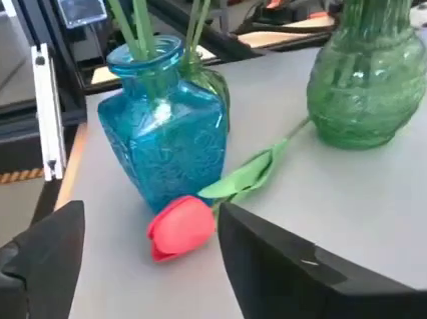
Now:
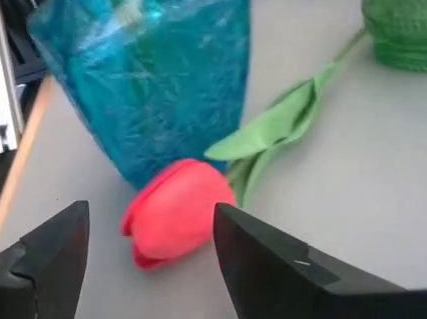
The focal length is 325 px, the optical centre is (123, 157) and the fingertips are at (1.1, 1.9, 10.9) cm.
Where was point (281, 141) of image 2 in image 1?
[247, 188]
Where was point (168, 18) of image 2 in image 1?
[182, 121]
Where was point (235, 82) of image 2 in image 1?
[217, 154]
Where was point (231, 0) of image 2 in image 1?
[216, 115]
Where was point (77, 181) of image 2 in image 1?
[110, 203]
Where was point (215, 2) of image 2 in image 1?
[208, 114]
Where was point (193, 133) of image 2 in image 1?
[192, 180]
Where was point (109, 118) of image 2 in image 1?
[146, 171]
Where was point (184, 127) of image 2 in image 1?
[187, 177]
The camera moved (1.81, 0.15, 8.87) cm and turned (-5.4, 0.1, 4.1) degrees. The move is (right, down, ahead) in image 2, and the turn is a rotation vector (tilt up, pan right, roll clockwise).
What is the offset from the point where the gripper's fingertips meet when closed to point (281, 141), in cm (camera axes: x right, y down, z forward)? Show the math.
Match in image 1: (247, 188)
Lens distortion: small
Corrected for the turn = (247, 188) rotated by (5.4, -0.1, -4.1) degrees = (247, 148)
Shift in x = 247 − 281 = -34 px
Pixels from centre = 247 − 123 = 124 px
Depth = (focal length × move right − pixels from centre × move ahead) ÷ shift = (325 × 1.81 − 124 × 8.87) ÷ (-34) = (588.25 − 1099.88) ÷ (-34) = -511.63 ÷ (-34) = 15.0 cm
Right of the camera = (x − centre x) × depth ÷ focal length = (281 − 123) × 15.0 ÷ 325 = 7.3 cm
Down from the camera = (y − centre y) × depth ÷ focal length = (141 − 157) × 15.0 ÷ 325 = -0.7 cm
From the fingertips = (right, down, depth) − fingertips = (7.3, -0.7, 15.0) − (1.1, 1.9, 10.9) = (6.2, -2.6, 4.1) cm
Between the fingers? no
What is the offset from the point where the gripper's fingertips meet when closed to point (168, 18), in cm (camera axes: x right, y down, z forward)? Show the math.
Match in image 1: (182, 121)
Lens distortion: small
Corrected for the turn = (182, 121) rotated by (5.4, -0.1, -4.1) degrees = (178, 85)
Shift in y = 85 − 18 = 67 px
Pixels from centre = 85 − 157 = -72 px
Depth = (focal length × move down − pixels from centre × move ahead) ÷ shift = (325 × 0.15 − (-72) × 8.87) ÷ 67 = (48.75 − (-638.64)) ÷ 67 = 687.39 ÷ 67 = 10.3 cm
Right of the camera = (x − centre x) × depth ÷ focal length = (168 − 123) × 10.3 ÷ 325 = 1.4 cm
Down from the camera = (y − centre y) × depth ÷ focal length = (18 − 157) × 10.3 ÷ 325 = -4.4 cm
From the fingertips = (right, down, depth) − fingertips = (1.4, -4.4, 10.3) − (1.1, 1.9, 10.9) = (0.3, -6.3, -0.6) cm
Between the fingers? no
